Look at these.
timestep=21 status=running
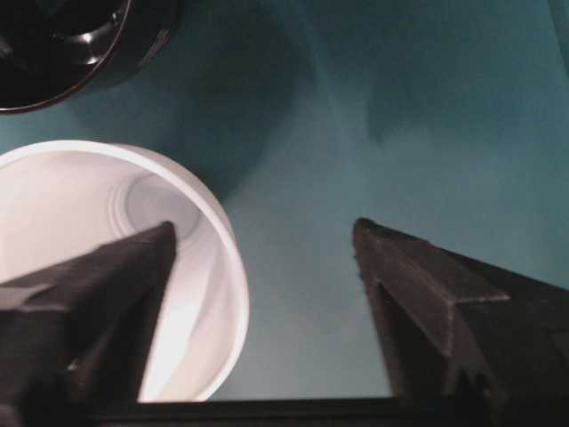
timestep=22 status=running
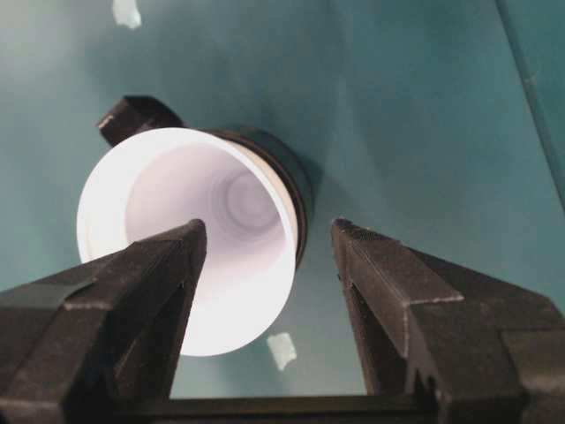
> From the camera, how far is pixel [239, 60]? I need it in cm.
26.6
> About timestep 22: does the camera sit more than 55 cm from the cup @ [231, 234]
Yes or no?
No
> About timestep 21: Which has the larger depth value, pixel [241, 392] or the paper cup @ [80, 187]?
pixel [241, 392]
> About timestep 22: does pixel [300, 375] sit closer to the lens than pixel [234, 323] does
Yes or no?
No
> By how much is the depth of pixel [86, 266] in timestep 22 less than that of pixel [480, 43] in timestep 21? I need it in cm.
7.4
